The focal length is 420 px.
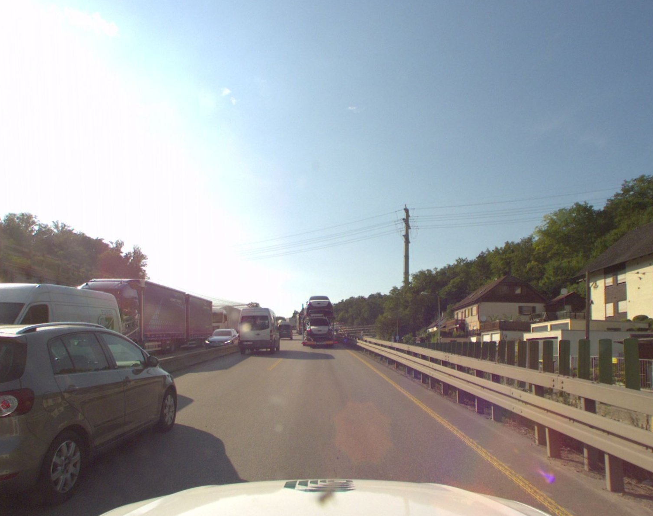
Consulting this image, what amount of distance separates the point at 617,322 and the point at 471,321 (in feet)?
95.3

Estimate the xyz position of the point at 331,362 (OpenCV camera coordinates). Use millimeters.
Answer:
(182, 4349, 17281)

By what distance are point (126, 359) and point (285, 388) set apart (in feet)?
18.3

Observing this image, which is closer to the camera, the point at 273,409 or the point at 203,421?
the point at 203,421

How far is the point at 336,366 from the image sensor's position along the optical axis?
1549 cm

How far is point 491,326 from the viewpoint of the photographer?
50223mm

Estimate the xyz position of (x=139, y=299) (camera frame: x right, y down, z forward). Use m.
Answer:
(-9.44, 2.04, 20.72)

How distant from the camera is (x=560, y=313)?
47.6 m

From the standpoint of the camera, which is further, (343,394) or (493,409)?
(343,394)

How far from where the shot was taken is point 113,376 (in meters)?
4.49

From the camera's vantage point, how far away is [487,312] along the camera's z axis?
57.9 m

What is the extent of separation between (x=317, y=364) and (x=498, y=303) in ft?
158

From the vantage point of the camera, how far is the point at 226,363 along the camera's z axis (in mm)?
17209

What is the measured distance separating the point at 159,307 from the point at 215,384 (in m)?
13.8

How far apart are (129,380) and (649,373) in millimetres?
21318

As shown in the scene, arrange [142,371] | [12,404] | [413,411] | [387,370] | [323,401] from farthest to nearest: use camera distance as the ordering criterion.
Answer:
[387,370] > [323,401] > [413,411] > [142,371] > [12,404]

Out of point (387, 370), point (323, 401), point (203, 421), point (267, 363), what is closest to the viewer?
point (203, 421)

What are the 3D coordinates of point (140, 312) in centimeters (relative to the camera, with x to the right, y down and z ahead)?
(-939, 271, 2057)

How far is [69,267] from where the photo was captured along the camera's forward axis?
2595 centimetres

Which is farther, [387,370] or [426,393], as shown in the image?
[387,370]

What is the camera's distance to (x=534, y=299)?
5815 centimetres

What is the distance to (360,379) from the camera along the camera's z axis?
11.7 m

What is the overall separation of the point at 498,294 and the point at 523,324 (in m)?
11.2
